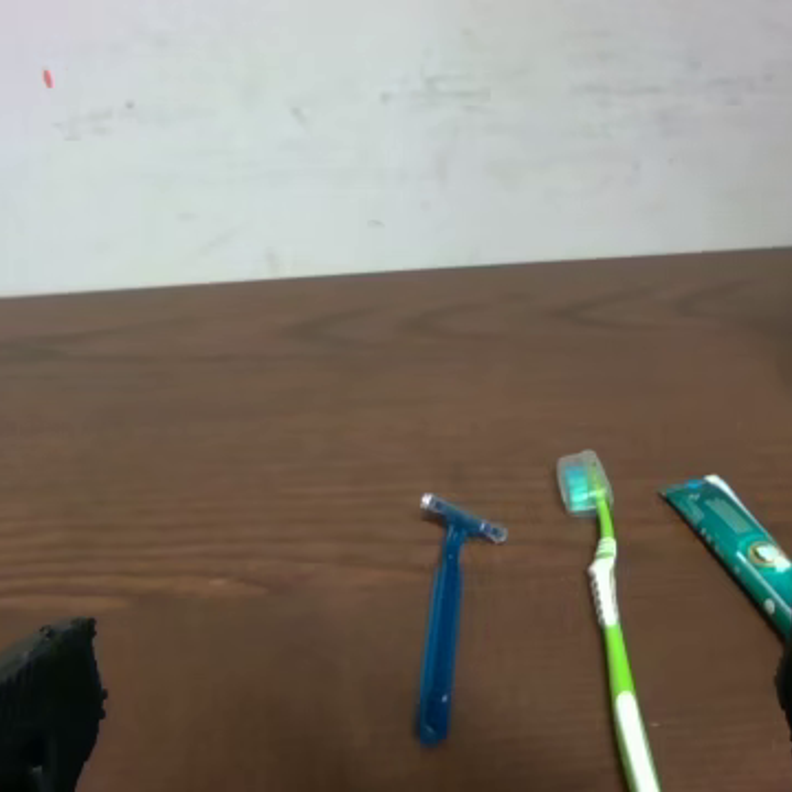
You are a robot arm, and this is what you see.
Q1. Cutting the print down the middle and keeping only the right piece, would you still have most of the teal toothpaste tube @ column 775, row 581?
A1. Yes

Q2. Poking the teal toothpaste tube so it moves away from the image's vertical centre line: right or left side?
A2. Left

